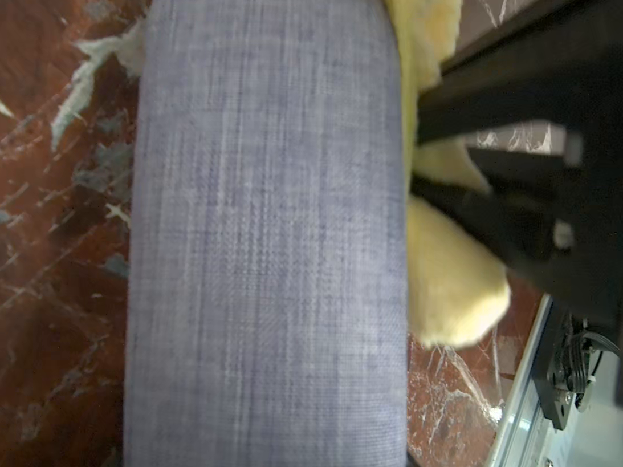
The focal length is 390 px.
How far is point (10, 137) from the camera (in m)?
0.085
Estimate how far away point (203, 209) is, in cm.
7.3
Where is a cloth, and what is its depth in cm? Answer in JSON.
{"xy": [448, 280], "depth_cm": 10.7}
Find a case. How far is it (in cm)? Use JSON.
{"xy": [264, 268], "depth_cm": 7.1}
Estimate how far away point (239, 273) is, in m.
0.071
